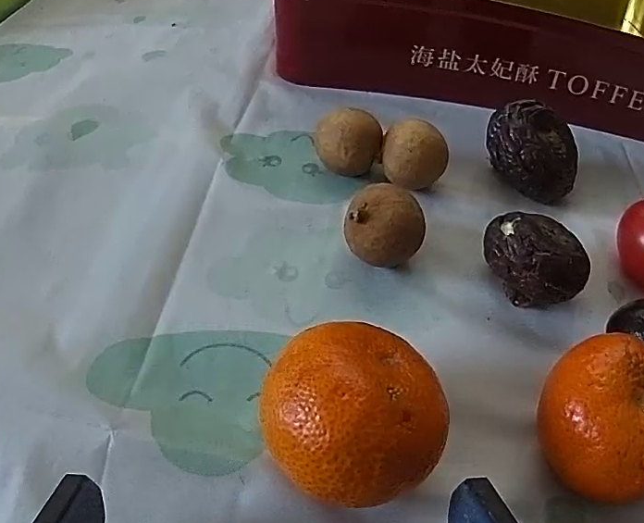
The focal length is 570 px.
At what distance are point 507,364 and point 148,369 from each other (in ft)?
0.327

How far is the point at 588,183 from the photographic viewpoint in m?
0.212

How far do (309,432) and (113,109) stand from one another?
0.604ft

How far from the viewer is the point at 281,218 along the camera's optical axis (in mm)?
187

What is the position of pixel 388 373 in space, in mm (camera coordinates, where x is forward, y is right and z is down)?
(113, 13, 22)

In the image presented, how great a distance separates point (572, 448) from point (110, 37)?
0.293m

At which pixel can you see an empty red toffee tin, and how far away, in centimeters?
[511, 38], 21.6 centimeters

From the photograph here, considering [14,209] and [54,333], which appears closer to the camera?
[54,333]

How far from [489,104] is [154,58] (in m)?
0.161

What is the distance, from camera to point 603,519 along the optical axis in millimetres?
122

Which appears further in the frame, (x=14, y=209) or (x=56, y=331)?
(x=14, y=209)

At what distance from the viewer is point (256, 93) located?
0.786ft

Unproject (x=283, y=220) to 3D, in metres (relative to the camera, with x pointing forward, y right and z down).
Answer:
(0.187, -0.012, -0.013)

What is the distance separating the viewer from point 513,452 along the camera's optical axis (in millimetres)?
135

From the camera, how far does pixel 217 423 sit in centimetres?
13.7

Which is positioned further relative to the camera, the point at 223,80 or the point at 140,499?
the point at 223,80

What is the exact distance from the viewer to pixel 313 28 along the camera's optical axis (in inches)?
8.85

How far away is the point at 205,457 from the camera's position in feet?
0.427
